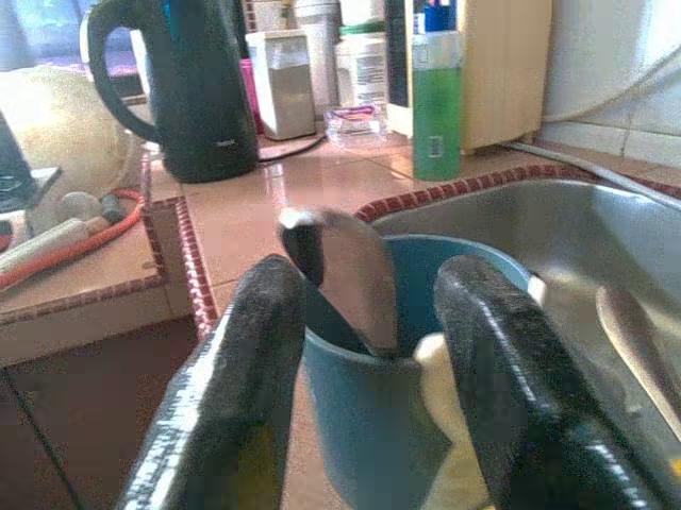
What's the distance from my viewpoint to the spot at [151, 241]?
Answer: 59.0 cm
Does the spot at [463, 360] lie beyond 3.5 cm of the camera? (yes/no)
Answer: yes
Which is at less depth: the spot at [403, 171] or the spot at [603, 309]?
Answer: the spot at [603, 309]
How far is the spot at [403, 171] located from the spot at [263, 170]?
Answer: 22.8 cm
How far is the spot at [516, 358] from me, looking through this camera?
Answer: 6.3 cm
What is the distance between the camera and the spot at [84, 315]?
Answer: 58.3 cm
